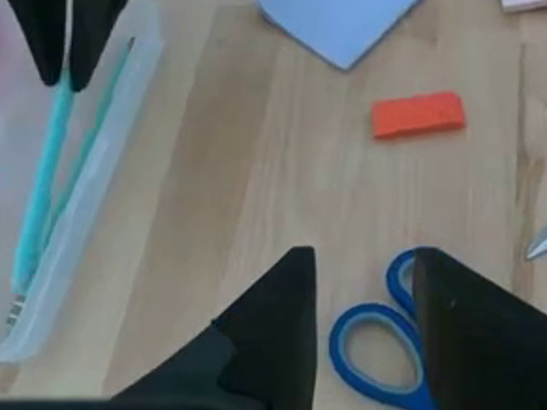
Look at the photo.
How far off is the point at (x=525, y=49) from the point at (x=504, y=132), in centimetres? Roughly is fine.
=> That's roughly 6 centimetres.
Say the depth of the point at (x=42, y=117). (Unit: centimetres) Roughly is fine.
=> It's about 37 centimetres away.
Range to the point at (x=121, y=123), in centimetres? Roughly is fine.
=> I'd estimate 35 centimetres.
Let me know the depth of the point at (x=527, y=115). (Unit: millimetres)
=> Depth: 315 millimetres.
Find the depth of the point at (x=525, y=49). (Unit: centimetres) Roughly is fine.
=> It's about 33 centimetres away.
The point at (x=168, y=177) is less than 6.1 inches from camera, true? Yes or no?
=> No.
